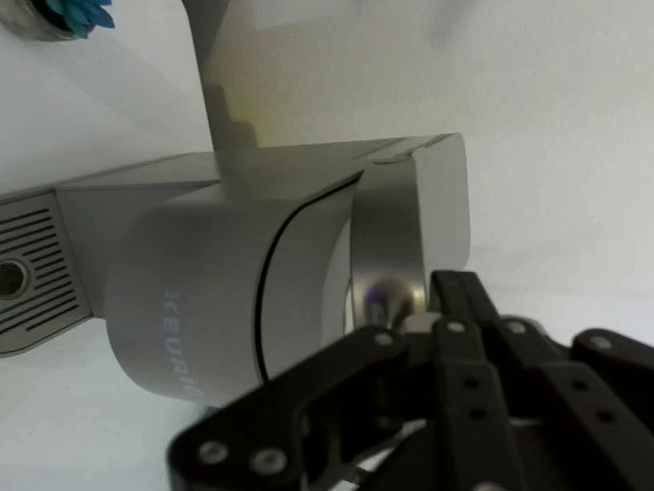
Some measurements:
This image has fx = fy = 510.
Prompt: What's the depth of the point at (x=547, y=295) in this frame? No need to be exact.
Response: 71 centimetres

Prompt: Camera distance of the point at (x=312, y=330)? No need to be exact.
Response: 20 centimetres

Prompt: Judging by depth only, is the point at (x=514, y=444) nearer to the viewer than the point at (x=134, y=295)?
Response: yes

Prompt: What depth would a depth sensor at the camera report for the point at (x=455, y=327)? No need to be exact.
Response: 12 centimetres

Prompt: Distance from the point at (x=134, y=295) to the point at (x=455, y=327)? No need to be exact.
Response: 17 centimetres

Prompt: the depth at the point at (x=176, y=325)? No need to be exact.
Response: 23 centimetres

